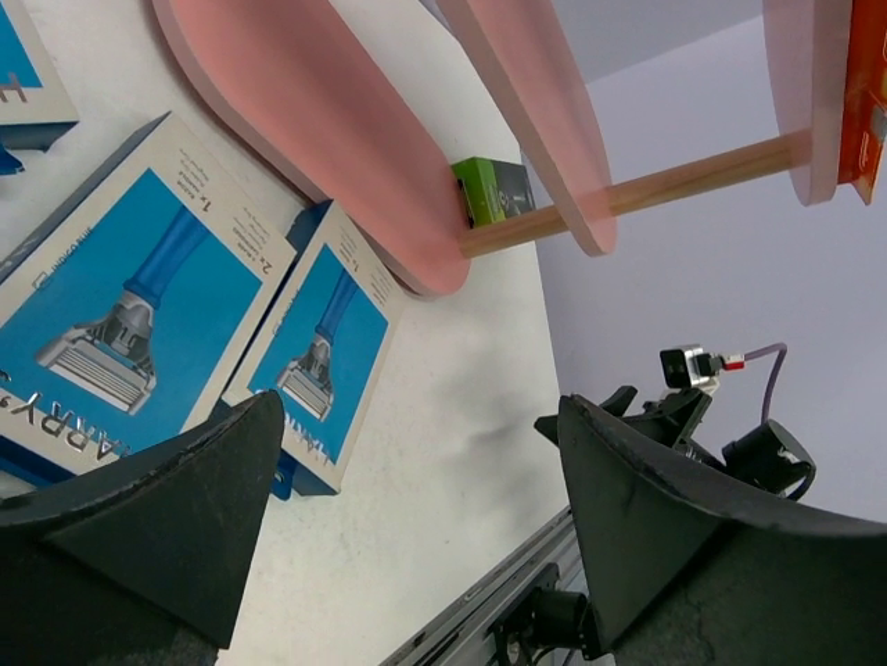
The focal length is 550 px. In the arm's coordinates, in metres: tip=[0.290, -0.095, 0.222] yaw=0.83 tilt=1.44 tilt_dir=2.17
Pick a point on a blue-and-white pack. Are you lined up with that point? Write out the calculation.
Blue-and-white pack: pixel (136, 294)
Going straight down, the gripper lands at: (85, 460)
Gap right in the picture: about 0.002 m
Gap up in the picture: about 0.082 m
Picture right, in the arm's axes = (cos(yaw), sin(yaw)) = (cos(0.83), sin(0.83)) = (0.675, 0.738)
Picture up, in the arm's axes = (-sin(yaw), cos(yaw)) = (-0.738, 0.675)
Move = gap right * picture right + gap up * picture up = 0.002 * (0.675, 0.738) + 0.082 * (-0.738, 0.675) = (-0.059, 0.057) m
Target = tip + move = (0.290, -0.095) + (-0.059, 0.057) = (0.231, -0.038) m
Distance to move = sqrt((-0.059)^2 + 0.057^2) = 0.082 m
Lined up (within 0.02 m)? 0.082 >= 0.02, so no
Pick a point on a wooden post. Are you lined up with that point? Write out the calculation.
Wooden post: pixel (765, 158)
Going straight down, the gripper lands at: (85, 460)
Gap right in the picture: about 0.320 m
Gap up in the picture: about 0.282 m
Picture right, in the arm's axes = (cos(yaw), sin(yaw)) = (cos(0.83), sin(0.83)) = (0.675, 0.738)
Picture up, in the arm's axes = (-sin(yaw), cos(yaw)) = (-0.738, 0.675)
Move = gap right * picture right + gap up * picture up = 0.320 * (0.675, 0.738) + 0.282 * (-0.738, 0.675) = (0.008, 0.427) m
Target = tip + move = (0.290, -0.095) + (0.008, 0.427) = (0.298, 0.332) m
Distance to move = sqrt(0.008^2 + 0.427^2) = 0.427 m
Lined up (within 0.02 m)? 0.427 >= 0.02, so no
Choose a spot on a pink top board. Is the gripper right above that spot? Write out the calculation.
Pink top board: pixel (282, 70)
Going straight down, the gripper lands at: (85, 460)
Gap right in the picture: about 0.057 m
Gap up in the picture: about 0.292 m
Picture right, in the arm's axes = (cos(yaw), sin(yaw)) = (cos(0.83), sin(0.83)) = (0.675, 0.738)
Picture up, in the arm's axes = (-sin(yaw), cos(yaw)) = (-0.738, 0.675)
Move = gap right * picture right + gap up * picture up = 0.057 * (0.675, 0.738) + 0.292 * (-0.738, 0.675) = (-0.177, 0.239) m
Target = tip + move = (0.290, -0.095) + (-0.177, 0.239) = (0.113, 0.144) m
Distance to move = sqrt((-0.177)^2 + 0.239^2) = 0.297 m
Lined up (within 0.02 m)? 0.297 >= 0.02, so no
